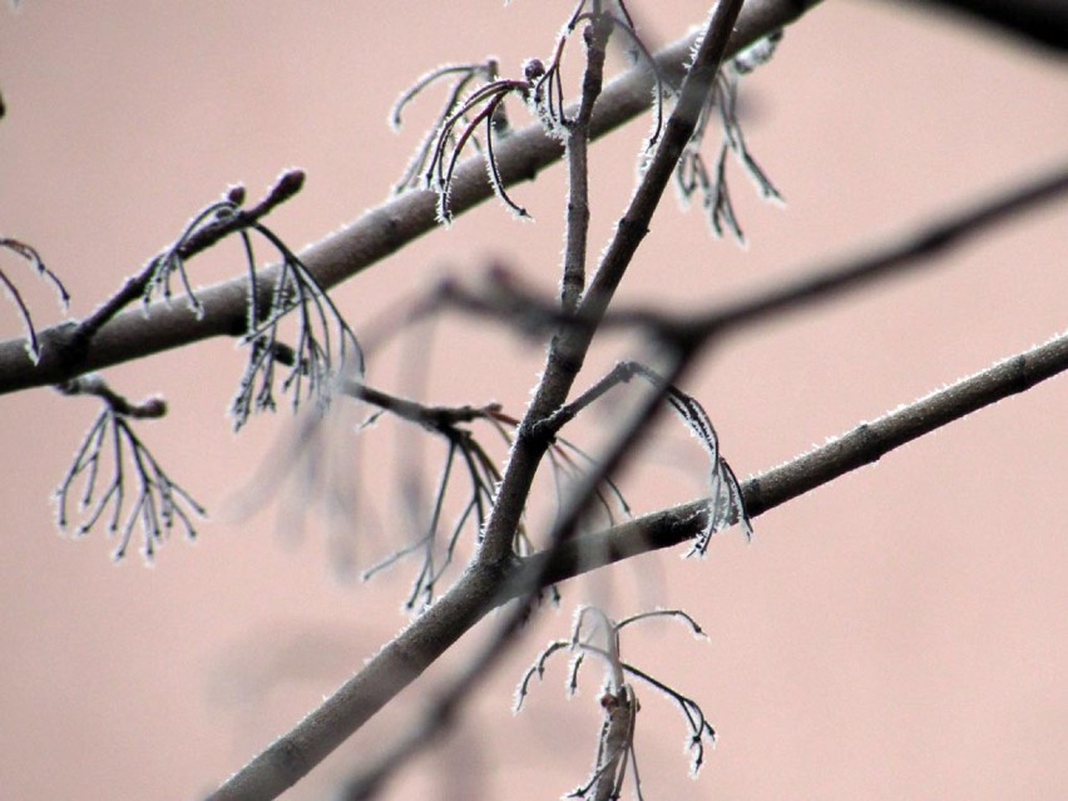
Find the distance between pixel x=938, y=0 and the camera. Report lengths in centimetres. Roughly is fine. 23
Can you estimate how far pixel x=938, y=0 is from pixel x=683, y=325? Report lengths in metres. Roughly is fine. 0.05
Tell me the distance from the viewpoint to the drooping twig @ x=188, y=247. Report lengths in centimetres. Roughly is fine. 40
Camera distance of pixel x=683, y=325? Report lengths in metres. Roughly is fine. 0.24
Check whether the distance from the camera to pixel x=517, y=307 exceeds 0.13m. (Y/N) Y.
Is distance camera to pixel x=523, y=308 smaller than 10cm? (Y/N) N.
